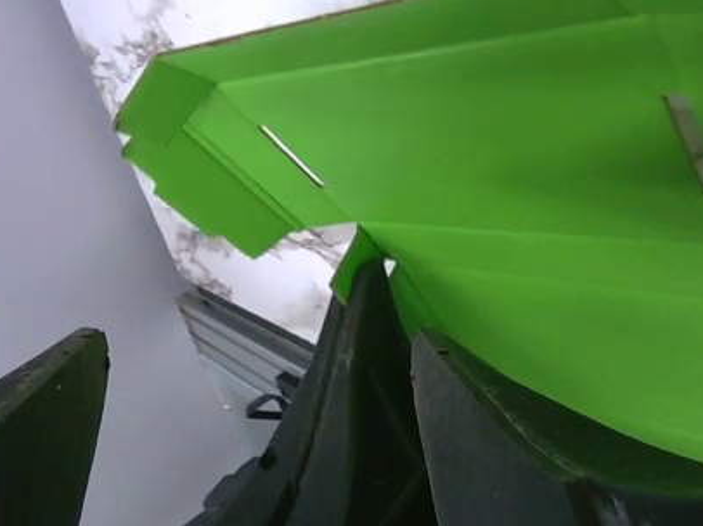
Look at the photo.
what depth is the spot at pixel 554,513 at
(Unit: cm) Number only.
7.3

Given the spot at pixel 286,272 and the spot at pixel 528,523, return the one closer to the camera.
spot at pixel 528,523

Tell me the distance between the camera and the spot at pixel 487,450. (Unit: cm) Number only.
9.6

I'm trying to tell which is farther from the camera, the spot at pixel 83,205 or the spot at pixel 194,388.
spot at pixel 194,388

